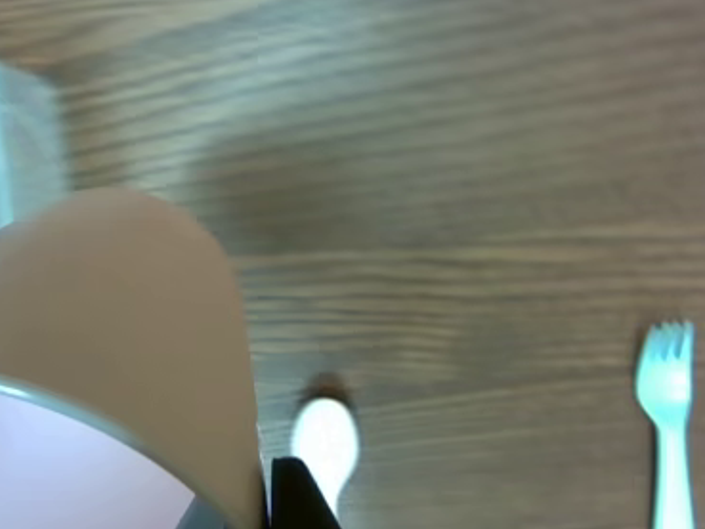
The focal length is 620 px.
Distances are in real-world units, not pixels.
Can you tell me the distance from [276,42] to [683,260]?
221mm

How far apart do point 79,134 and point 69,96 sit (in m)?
0.02

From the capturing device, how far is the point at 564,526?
1.160ft

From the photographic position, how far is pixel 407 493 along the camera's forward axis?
0.34m

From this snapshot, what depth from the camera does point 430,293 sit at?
317 millimetres

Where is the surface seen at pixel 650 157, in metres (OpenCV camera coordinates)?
(0.136, -0.050, 0.313)

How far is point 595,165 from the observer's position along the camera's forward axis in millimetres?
311

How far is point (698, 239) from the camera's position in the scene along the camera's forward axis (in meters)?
0.33

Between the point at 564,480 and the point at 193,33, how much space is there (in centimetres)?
29.5

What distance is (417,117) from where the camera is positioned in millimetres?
297

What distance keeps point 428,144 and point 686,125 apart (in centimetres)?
11.8

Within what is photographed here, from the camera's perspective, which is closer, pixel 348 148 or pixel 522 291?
pixel 348 148

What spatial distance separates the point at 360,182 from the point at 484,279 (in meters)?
0.08

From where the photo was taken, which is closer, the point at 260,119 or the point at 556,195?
the point at 260,119

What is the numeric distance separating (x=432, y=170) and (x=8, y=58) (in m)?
0.21

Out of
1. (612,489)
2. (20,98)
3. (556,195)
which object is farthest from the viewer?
(612,489)

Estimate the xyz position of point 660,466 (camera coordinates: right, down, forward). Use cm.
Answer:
(15.4, 10.3, 34.3)

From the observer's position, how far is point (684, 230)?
0.32 meters

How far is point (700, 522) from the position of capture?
36.0 centimetres

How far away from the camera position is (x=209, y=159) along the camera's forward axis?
29.0 cm

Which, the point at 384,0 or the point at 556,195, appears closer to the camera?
the point at 384,0

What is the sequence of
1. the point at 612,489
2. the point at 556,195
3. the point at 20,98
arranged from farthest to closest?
the point at 612,489, the point at 556,195, the point at 20,98

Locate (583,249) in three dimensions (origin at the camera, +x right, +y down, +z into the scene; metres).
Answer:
(0.109, -0.007, 0.320)
